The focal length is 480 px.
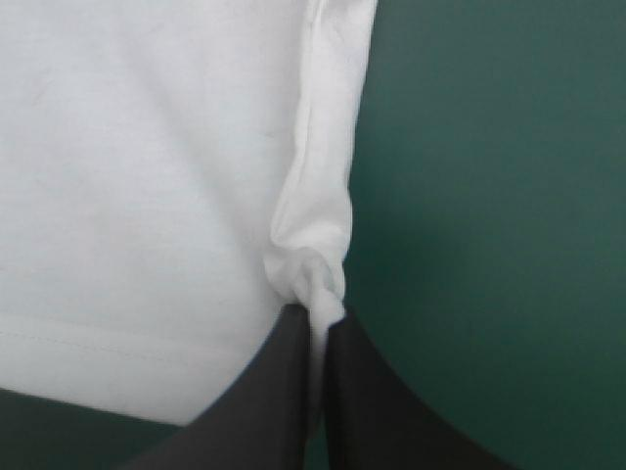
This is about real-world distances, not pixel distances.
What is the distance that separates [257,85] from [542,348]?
14.6cm

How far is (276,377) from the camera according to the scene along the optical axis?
3.31 inches

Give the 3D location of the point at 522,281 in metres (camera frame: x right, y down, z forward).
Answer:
(0.080, 0.026, 0.184)

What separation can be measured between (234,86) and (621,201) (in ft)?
0.488

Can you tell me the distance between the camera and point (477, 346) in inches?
7.36

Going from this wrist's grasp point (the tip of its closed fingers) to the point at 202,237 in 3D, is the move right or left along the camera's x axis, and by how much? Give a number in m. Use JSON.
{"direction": "left", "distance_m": 0.040}

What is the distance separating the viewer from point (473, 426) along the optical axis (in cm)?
19.0

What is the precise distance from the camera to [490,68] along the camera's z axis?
0.179 m

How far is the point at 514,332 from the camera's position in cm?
18.6

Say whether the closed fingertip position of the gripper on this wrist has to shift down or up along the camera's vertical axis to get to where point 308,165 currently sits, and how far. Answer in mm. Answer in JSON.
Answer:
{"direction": "up", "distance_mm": 48}

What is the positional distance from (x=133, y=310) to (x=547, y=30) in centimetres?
18.0

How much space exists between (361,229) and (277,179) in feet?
0.126

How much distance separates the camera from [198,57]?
0.181m

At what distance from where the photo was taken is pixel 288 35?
17.8cm

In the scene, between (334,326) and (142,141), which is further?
(142,141)

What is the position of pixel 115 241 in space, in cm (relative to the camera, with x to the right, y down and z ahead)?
(-7.1, 1.0, 17.6)

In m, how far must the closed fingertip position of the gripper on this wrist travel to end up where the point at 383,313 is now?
0.071

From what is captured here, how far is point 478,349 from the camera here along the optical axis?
7.36 inches

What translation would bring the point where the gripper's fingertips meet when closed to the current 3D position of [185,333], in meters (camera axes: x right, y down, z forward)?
(-0.046, 0.011, 0.049)

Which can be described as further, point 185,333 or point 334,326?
point 185,333

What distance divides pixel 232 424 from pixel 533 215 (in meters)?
0.149

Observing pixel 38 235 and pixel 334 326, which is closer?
pixel 334 326

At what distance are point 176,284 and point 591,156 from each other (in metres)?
0.157

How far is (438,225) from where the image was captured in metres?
0.184

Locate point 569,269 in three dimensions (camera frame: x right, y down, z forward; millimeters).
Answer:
(96, 21, 182)
